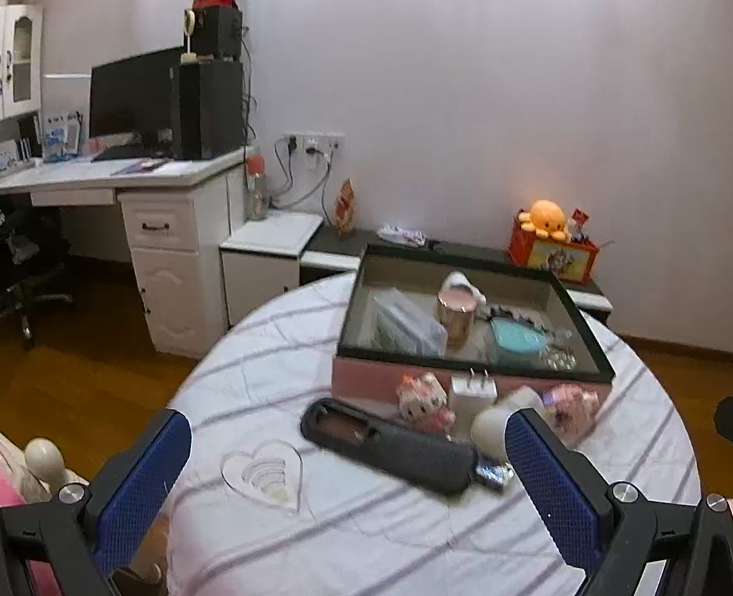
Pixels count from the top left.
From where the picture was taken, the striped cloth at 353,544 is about 221 millimetres away.
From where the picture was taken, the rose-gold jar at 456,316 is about 403 millimetres away.
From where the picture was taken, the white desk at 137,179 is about 1014 millimetres away.
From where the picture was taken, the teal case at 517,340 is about 390 millimetres away.
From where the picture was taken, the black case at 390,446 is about 284 millimetres away.
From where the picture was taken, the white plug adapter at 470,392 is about 307 millimetres away.
